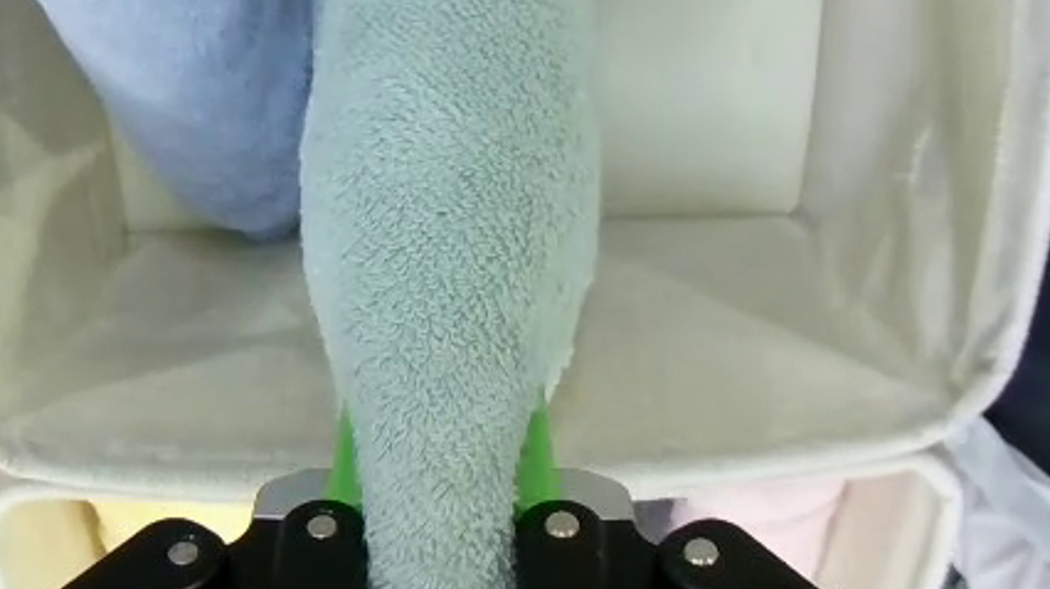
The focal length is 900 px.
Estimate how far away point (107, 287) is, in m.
0.289
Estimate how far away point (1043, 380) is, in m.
0.306
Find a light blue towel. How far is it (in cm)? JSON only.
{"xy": [449, 124], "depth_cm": 12.7}
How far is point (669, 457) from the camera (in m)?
0.197
